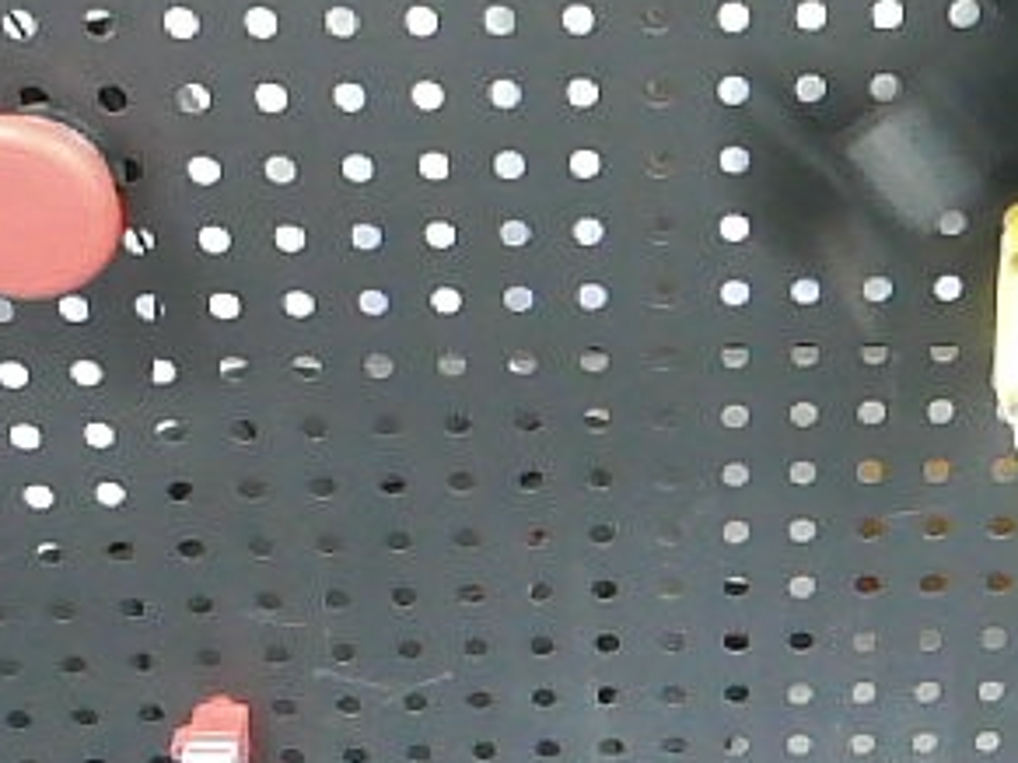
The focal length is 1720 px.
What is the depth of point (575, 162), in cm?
36.5
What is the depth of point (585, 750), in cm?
43.4
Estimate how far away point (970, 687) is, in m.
0.428
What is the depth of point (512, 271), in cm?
37.3
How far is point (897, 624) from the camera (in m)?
0.418
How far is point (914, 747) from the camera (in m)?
0.435
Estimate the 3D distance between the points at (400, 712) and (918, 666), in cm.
12.9
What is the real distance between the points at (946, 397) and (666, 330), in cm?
6.6
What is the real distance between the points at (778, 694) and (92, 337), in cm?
18.2
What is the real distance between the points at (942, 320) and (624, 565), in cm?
9.7
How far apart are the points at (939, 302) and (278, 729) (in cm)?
19.5
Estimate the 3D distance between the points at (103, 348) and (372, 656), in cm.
9.8
